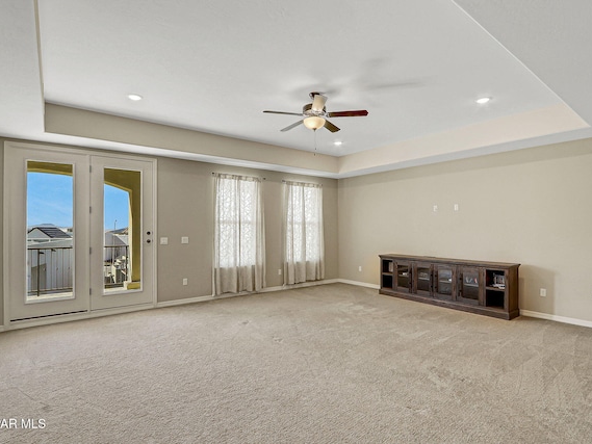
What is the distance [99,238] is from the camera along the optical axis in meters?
5.13

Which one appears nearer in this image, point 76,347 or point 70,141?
point 76,347

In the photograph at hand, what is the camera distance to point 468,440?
2.09 m

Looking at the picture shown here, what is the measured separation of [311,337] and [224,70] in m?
3.03

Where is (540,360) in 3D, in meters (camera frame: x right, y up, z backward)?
(2.38, -1.35, -3.28)

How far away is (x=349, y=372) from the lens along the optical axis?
308 centimetres

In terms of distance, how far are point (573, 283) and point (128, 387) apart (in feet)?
17.8

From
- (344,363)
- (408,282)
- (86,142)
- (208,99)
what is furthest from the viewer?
(408,282)

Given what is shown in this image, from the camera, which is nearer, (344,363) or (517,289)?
(344,363)

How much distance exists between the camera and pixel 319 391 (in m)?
2.75

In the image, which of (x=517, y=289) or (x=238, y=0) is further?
(x=517, y=289)

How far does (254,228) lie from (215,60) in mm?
3937

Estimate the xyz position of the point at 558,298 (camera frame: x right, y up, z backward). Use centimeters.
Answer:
(364, -107, -467)

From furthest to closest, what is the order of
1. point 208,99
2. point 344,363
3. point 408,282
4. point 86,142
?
point 408,282 > point 86,142 > point 208,99 > point 344,363

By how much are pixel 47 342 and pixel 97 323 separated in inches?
29.6

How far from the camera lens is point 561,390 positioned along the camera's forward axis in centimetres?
268

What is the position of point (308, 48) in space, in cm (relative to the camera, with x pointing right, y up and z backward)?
(11, 144, -284)

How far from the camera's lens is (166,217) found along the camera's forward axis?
5.73m

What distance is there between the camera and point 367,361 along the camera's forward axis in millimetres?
3328

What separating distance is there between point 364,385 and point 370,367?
37 centimetres

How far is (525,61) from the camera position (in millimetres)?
2434

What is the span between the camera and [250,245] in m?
6.65

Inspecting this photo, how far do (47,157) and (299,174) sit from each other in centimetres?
432
